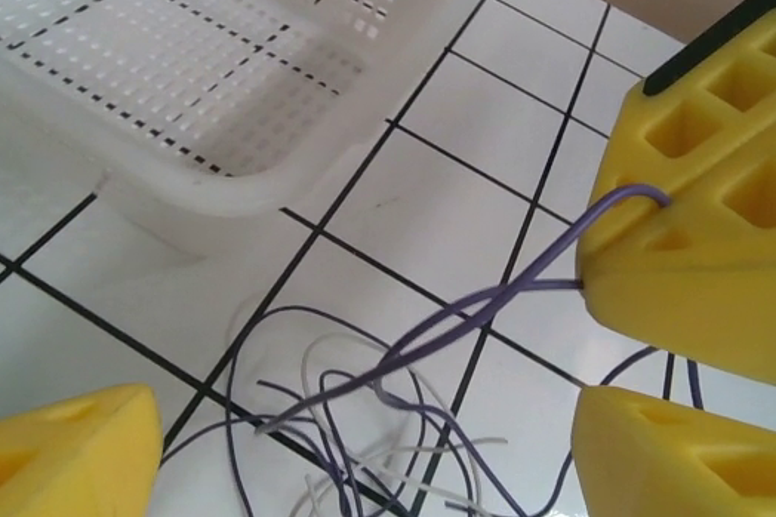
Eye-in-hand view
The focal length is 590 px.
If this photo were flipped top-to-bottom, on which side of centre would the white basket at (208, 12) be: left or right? left
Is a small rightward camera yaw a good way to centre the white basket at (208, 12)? no
